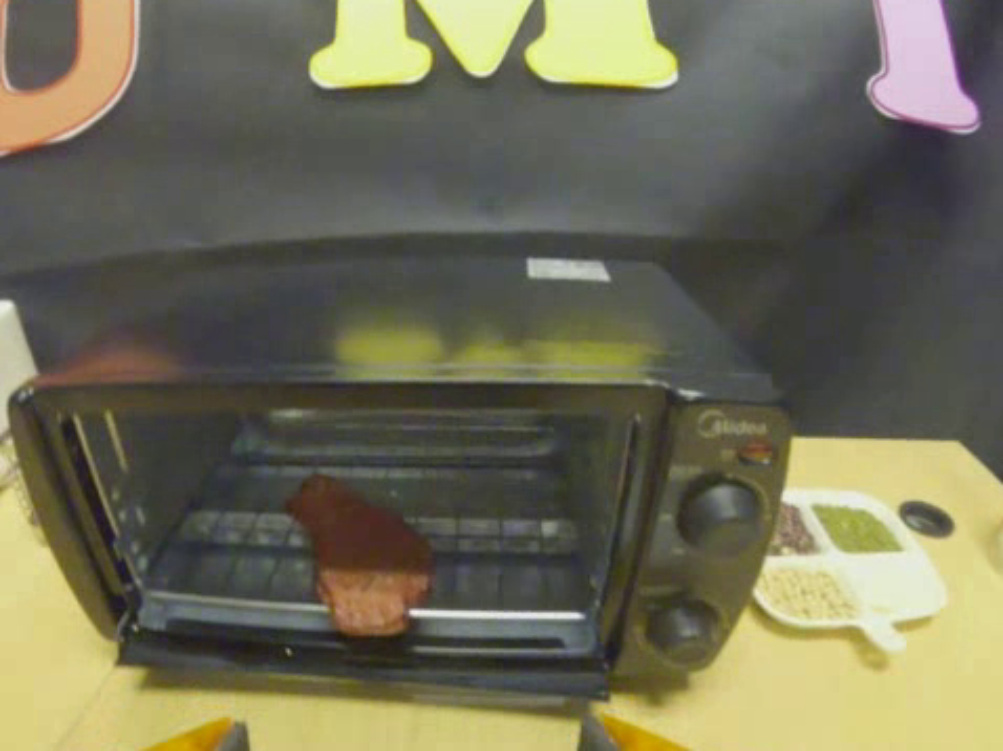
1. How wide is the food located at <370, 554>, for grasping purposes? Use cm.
About 5.6 cm, judging by the image.
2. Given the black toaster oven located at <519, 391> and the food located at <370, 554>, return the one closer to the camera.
The black toaster oven, by the look of it.
